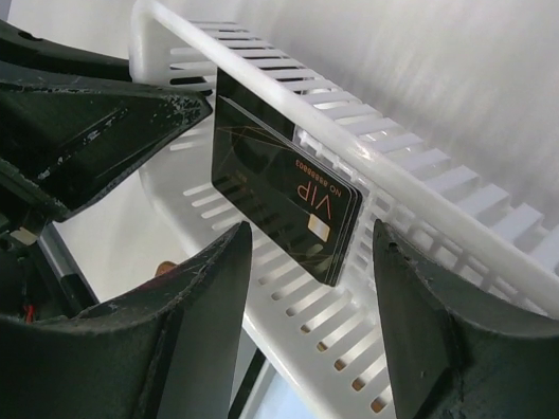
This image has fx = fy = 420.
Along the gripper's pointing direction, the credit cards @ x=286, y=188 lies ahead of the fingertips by 2.9 cm.
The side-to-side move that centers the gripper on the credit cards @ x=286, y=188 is 1.2 cm left.
